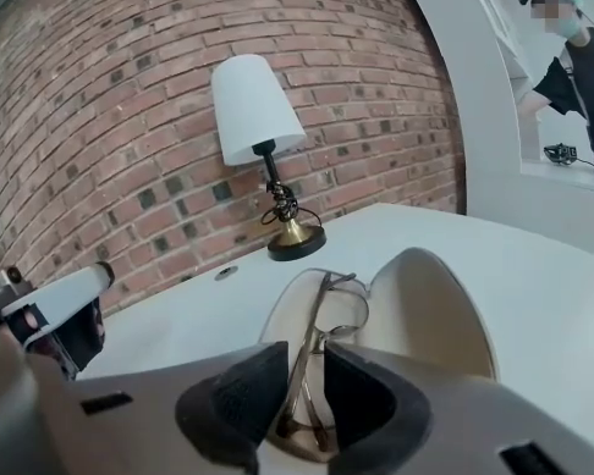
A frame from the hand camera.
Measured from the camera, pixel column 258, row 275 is 35.0 centimetres away.
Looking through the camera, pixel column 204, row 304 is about 31.1 centimetres away.
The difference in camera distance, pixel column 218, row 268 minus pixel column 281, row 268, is 10.2 centimetres.
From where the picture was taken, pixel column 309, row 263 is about 33.4 centimetres away.
